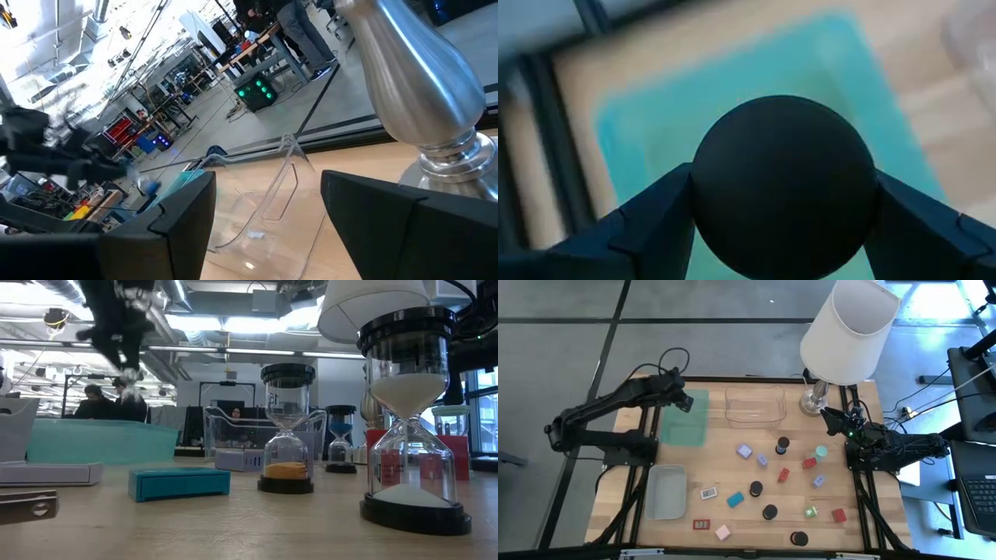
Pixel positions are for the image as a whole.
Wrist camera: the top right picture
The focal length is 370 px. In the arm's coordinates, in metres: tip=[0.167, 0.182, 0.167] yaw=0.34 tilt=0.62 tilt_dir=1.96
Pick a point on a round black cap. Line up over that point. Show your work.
Round black cap: pixel (784, 205)
Spot straight below the gripper: (774, 180)
Gap right in the picture ≈ 0.000 m
Gap up in the picture ≈ -0.008 m
Picture right, in the arm's axes = (cos(yaw), sin(yaw)) = (cos(0.34), sin(0.34)) = (0.943, 0.333)
Picture up, in the arm's axes = (-sin(yaw), cos(yaw)) = (-0.333, 0.943)
Move = gap right × picture right + gap up × picture up = 0.000 × (0.943, 0.333) + (-0.008) × (-0.333, 0.943) = (0.003, -0.008) m
New position = tip + move = (0.167, 0.182) + (0.003, -0.008) = (0.170, 0.174) m
Length of the move = √(0.003² + (-0.008)²) = 0.009 m
Lined up to begin with (within 0.02 m)? 0.009 < 0.02, so yes
